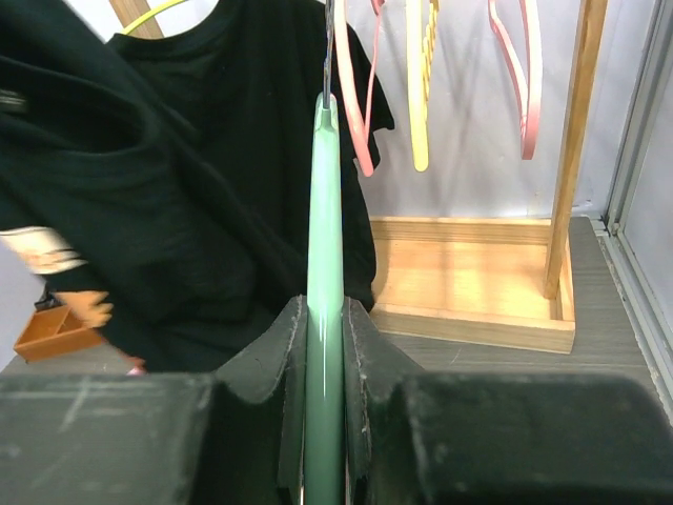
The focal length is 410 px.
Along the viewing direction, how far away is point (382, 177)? approx. 0.828m
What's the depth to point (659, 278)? approx. 0.619m
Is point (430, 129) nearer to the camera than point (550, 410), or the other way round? point (550, 410)
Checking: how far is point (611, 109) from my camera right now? approx. 0.660m
